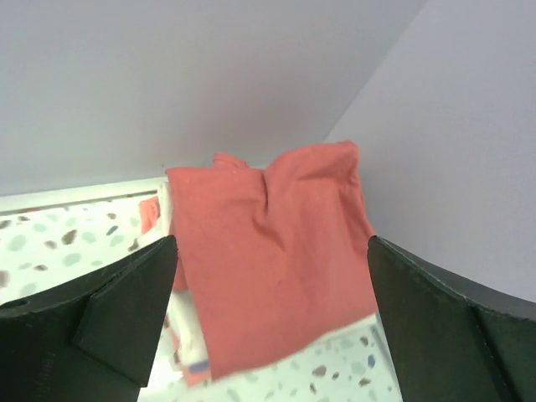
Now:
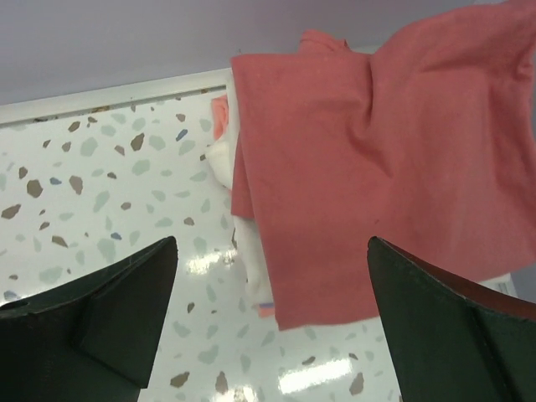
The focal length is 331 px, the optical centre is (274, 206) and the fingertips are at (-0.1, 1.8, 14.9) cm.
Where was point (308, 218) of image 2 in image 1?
[230, 284]
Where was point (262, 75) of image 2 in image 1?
[191, 181]
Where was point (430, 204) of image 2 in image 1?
[313, 267]
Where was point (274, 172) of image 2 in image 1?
[201, 251]
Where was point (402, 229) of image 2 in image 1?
[298, 286]
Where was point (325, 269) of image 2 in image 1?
[245, 322]
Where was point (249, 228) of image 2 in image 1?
[181, 300]
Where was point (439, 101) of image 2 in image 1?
[309, 198]
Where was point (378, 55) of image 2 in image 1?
[268, 170]
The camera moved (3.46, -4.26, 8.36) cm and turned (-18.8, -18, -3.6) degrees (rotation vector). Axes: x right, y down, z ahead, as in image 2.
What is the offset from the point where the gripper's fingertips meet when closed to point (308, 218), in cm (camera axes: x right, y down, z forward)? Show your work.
Same point in image 1: (230, 284)
Lens distortion: small
Corrected for the turn = (230, 284) rotated by (18.8, 18, 3.6) degrees = (334, 174)
Parallax in y = 174 − 218 = -44 px
Pixels from centre = 174 − 206 = -32 px
Depth = (focal length × move down − pixels from centre × move ahead) ÷ parallax = (331 × (-4.26) − (-32) × 8.36) ÷ (-44) = (-1410.06 − (-267.52)) ÷ (-44) = -1142.54 ÷ (-44) = 26.0 cm
Right of the camera = (x − centre x) × depth ÷ focal length = (308 − 274) × 26.0 ÷ 331 = 2.7 cm
Down from the camera = (y − centre y) × depth ÷ focal length = (218 − 206) × 26.0 ÷ 331 = 0.9 cm
From the fingertips = (right, down, depth) − fingertips = (2.7, 0.9, 26.0) − (-0.1, 1.8, 14.9) = (2.8, -0.9, 11.1) cm
Would closing now pinch that exact spot? no
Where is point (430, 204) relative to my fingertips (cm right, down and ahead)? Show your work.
Same point in image 1: (313, 267)
Lens distortion: small
Corrected for the turn = (313, 267) rotated by (18.8, 18, 3.6) degrees = (426, 163)
Parallax in y = 163 − 204 = -41 px
Pixels from centre = 163 − 206 = -43 px
Depth = (focal length × move down − pixels from centre × move ahead) ÷ parallax = (331 × (-4.26) − (-43) × 8.36) ÷ (-41) = (-1410.06 − (-359.48)) ÷ (-41) = -1050.58 ÷ (-41) = 25.6 cm
Right of the camera = (x − centre x) × depth ÷ focal length = (430 − 274) × 25.6 ÷ 331 = 12.1 cm
Down from the camera = (y − centre y) × depth ÷ focal length = (204 − 206) × 25.6 ÷ 331 = -0.2 cm
From the fingertips = (right, down, depth) − fingertips = (12.1, -0.2, 25.6) − (-0.1, 1.8, 14.9) = (12.2, -2.0, 10.7) cm
Would closing now pinch that exact spot? no
